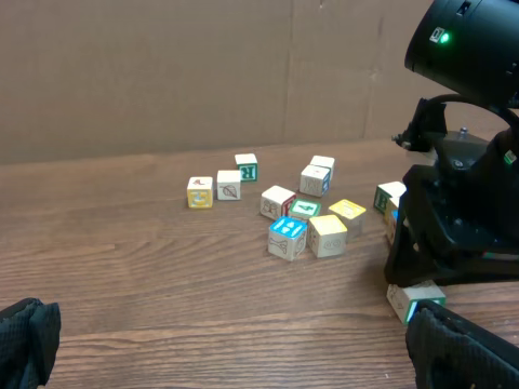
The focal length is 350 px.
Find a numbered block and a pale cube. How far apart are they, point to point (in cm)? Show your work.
Numbered block: at (404, 297), depth ≈ 28.3 cm
Pale cube: at (229, 176), depth ≈ 46.7 cm
Difference across the image ≈ 17.4 cm
Depth difference = 46.7 − 28.3 = 18.4 cm
Straight-line distance = √(difference across the image² + depth difference²) = √(17.4² + 18.4²) = 25.3 cm
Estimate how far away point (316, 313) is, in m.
0.303
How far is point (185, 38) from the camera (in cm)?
54.7
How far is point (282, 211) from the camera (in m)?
0.410
